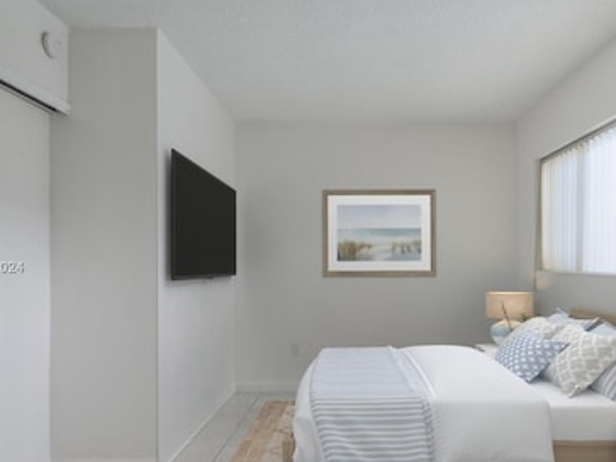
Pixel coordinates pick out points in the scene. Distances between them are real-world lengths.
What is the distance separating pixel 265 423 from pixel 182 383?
2.81ft

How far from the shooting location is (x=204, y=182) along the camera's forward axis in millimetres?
4107

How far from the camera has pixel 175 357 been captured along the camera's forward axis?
365 cm

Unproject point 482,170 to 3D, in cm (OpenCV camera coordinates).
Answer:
(184, -62, 533)

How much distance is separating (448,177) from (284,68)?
2.21 m

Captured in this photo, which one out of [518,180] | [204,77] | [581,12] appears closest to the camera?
[581,12]

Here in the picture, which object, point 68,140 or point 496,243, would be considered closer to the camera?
point 68,140

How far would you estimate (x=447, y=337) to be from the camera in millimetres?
5224

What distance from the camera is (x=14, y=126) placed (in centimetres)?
308

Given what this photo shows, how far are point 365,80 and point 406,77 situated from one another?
325 millimetres

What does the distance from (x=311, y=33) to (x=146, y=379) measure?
7.95ft

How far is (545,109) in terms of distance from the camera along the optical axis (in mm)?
4522

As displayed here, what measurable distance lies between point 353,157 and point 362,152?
103 millimetres

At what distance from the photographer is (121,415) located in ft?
10.8

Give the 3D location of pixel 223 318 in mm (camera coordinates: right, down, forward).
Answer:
(-799, 851, 5007)

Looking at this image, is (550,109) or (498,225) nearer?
(550,109)

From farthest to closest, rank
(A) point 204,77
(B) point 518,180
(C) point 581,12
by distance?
(B) point 518,180 → (A) point 204,77 → (C) point 581,12

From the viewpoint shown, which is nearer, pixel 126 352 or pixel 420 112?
pixel 126 352

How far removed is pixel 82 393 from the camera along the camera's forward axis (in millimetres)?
3303

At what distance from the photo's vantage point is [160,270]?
340 cm

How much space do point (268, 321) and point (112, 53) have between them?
9.61 feet

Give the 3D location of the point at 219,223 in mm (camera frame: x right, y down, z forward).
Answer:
(-746, -53, 4571)

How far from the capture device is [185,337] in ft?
12.8
